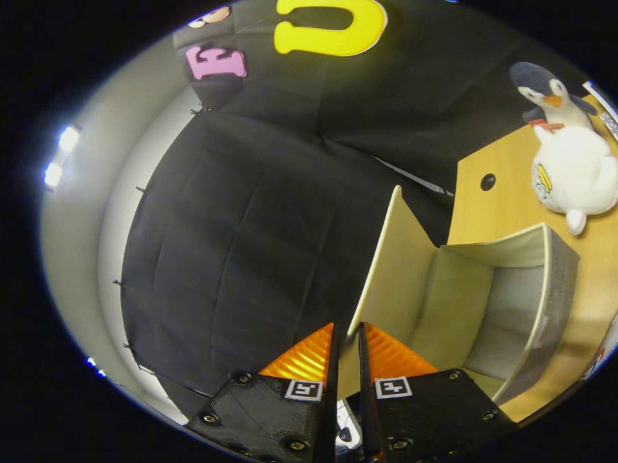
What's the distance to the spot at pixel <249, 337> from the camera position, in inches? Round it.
33 in.
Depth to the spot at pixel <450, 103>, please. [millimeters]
388 mm.
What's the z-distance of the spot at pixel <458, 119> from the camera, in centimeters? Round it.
43 cm.
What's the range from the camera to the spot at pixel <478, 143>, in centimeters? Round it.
47 cm.
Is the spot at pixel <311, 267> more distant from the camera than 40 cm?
Yes.
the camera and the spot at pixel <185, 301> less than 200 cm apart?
Yes.
